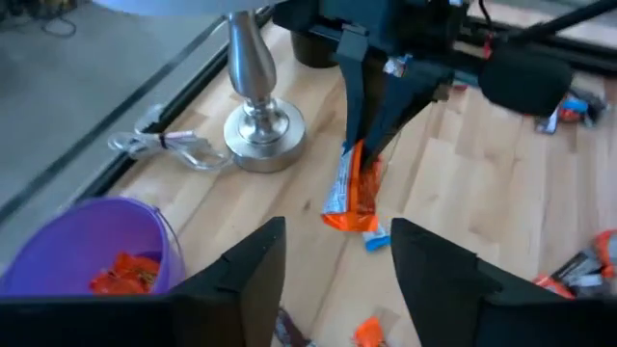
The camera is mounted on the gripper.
**Question:** Distance the end effector must still advance to draw level with the orange candy wrapper seen at [348, 212]? No need to be exact. Write numbers in words.
**Answer:** Eighty-three millimetres

**Question:** How far should you strafe to line up with the orange candy wrapper seen at [348, 212]? No need to be exact. Write numbers in words.
**Answer:** Right: thirteen millimetres

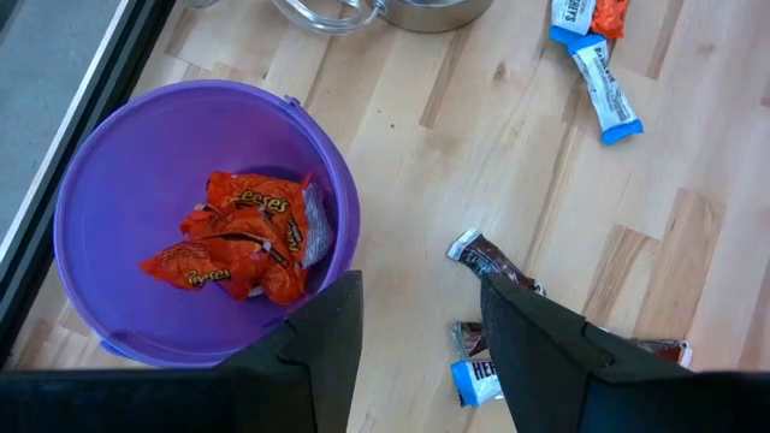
**Question:** Distance the end effector must still advance to draw level with the orange-wrapped candy seen at [608, 23]? No need to be exact. Write numbers in words.
**Answer:** Two hundred fifty-four millimetres

**Question:** How far should you strafe to line up with the orange-wrapped candy seen at [608, 23]? No need to be exact. Write numbers in words.
**Answer:** Right: one hundred sixty-eight millimetres

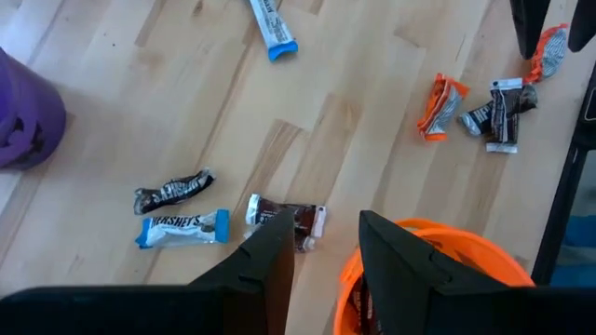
**Question:** Distance the end effector must still advance to draw level with the purple cup? No need to be exact. Write numbers in words.
**Answer:** One hundred seventy-six millimetres

**Question:** How far should you strafe to line up with the purple cup? No need to be exact. Write numbers in words.
**Answer:** Left: two hundred fifty-three millimetres

